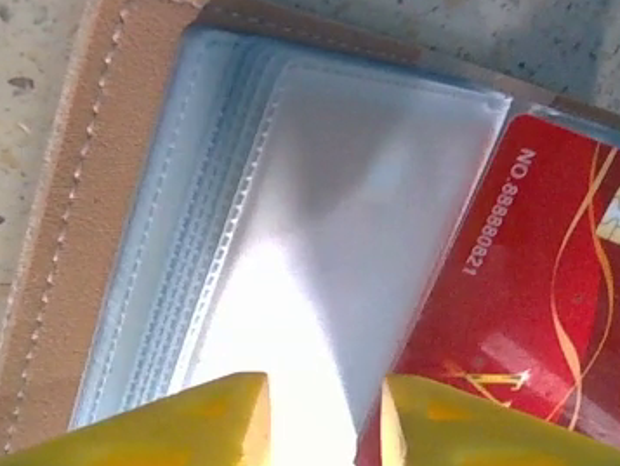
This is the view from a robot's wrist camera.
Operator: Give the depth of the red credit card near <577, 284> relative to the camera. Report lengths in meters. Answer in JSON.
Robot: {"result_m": 0.132}
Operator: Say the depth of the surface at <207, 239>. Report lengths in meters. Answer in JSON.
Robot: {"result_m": 0.093}
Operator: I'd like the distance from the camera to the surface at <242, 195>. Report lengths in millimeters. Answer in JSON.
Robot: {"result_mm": 91}
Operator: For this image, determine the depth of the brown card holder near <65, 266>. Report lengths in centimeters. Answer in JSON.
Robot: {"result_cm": 9.3}
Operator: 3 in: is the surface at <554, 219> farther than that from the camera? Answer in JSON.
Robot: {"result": true}
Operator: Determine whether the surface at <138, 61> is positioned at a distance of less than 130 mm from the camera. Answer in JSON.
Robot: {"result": true}
